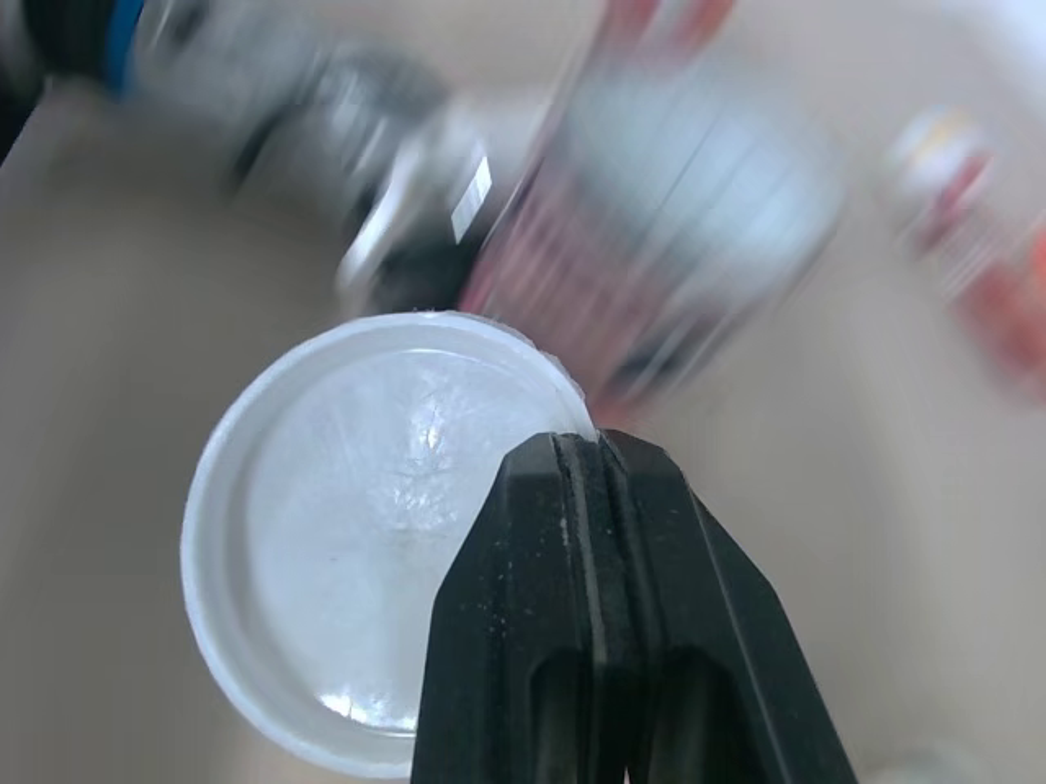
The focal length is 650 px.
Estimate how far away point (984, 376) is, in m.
0.37
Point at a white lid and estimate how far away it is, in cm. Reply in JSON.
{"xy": [347, 472], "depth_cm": 10.5}
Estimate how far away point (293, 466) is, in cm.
10.4
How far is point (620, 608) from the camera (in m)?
0.06
